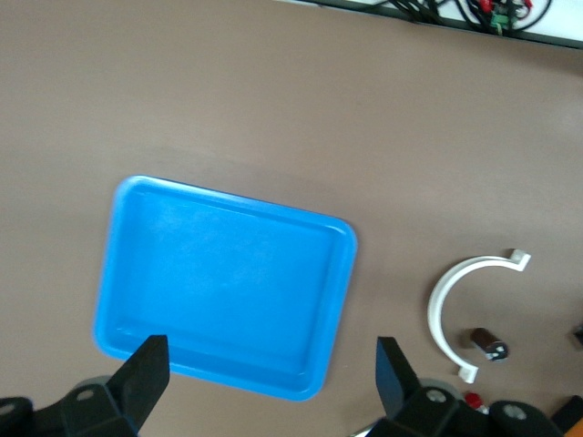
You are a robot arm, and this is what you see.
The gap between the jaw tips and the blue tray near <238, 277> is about 13.9 inches.
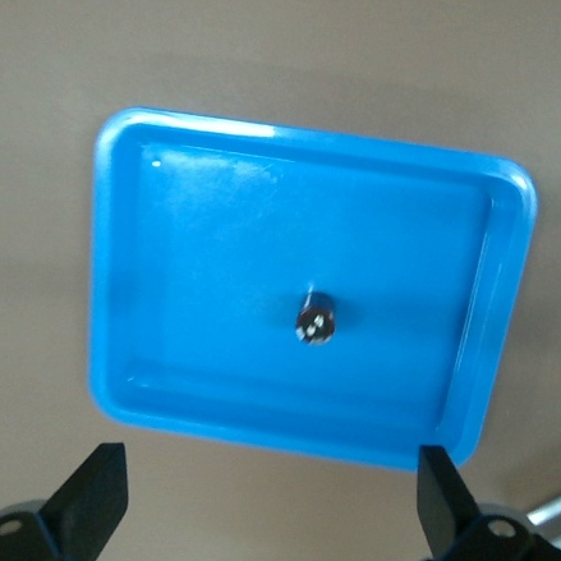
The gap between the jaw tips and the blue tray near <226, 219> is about 10.8 inches.
